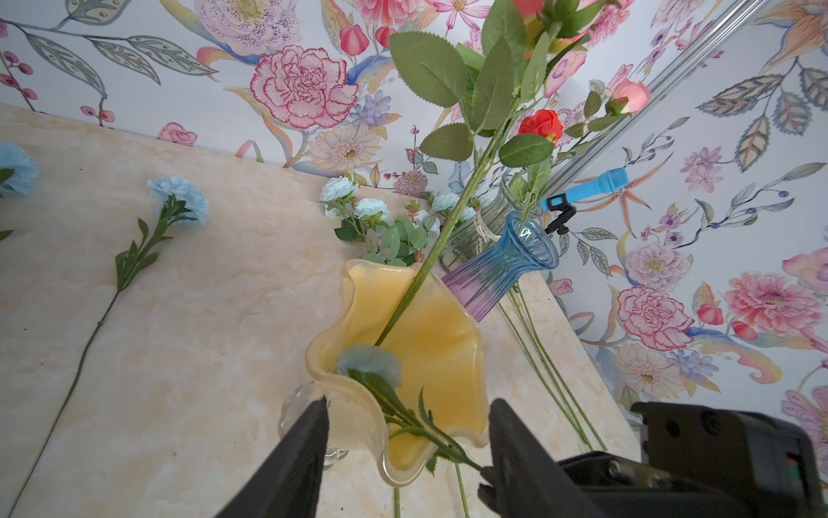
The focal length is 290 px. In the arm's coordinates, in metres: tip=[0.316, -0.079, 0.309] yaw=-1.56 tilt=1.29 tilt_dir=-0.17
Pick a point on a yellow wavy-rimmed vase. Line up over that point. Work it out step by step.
Yellow wavy-rimmed vase: pixel (439, 340)
Spot straight below the gripper: (255, 507)
Offset right in the image: about 0.085 m
Offset up in the image: about 0.093 m
Image right, in the arm's axes = (cos(yaw), sin(yaw)) = (cos(-1.56), sin(-1.56)) = (0.011, -1.000)
Image up, in the arm's axes = (-sin(yaw), cos(yaw)) = (1.000, 0.011)
Move = offset right * image right + offset up * image up = 0.085 * (0.011, -1.000) + 0.093 * (1.000, 0.011) = (0.094, -0.084) m
Goal = tip + move = (0.316, -0.079) + (0.094, -0.084) = (0.410, -0.163) m
Distance to move = sqrt(0.094^2 + (-0.084)^2) = 0.126 m
Already lined up (within 0.02 m)? 0.126 >= 0.02, so no
